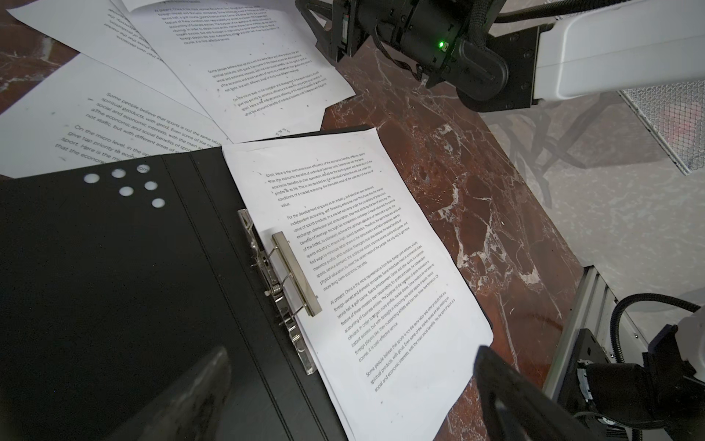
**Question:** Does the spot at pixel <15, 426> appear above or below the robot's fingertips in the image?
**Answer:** below

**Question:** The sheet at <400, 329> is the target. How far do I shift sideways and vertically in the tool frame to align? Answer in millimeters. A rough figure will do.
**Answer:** right: 51 millimetres and down: 116 millimetres

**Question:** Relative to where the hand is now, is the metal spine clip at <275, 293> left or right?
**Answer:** left

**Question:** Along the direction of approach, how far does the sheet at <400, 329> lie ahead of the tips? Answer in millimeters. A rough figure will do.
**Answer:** about 113 millimetres

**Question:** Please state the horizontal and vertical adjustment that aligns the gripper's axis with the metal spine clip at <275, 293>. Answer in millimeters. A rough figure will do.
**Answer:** left: 59 millimetres and down: 52 millimetres

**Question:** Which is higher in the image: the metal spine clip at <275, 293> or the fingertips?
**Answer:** the metal spine clip at <275, 293>

